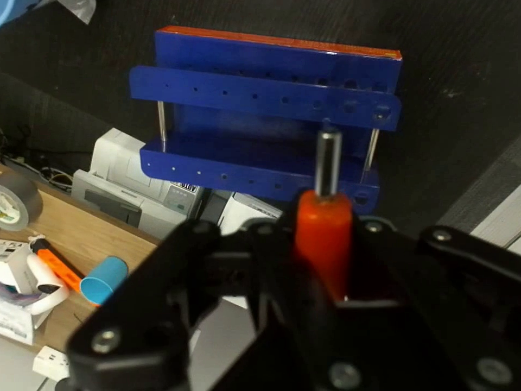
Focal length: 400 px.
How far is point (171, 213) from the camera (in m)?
1.37
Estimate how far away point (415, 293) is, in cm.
9.0
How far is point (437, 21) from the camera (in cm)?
28.6
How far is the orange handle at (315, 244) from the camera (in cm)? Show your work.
Physical size ≈ 1.8 cm
Opposite edges: (294, 243), (350, 247)
Size in the image = √((350 - 294)² + (247 - 243)²) = 56 px
Depth = focal length · physical size / size in the image = 400 · 1.8 / 56 = 12.9 cm
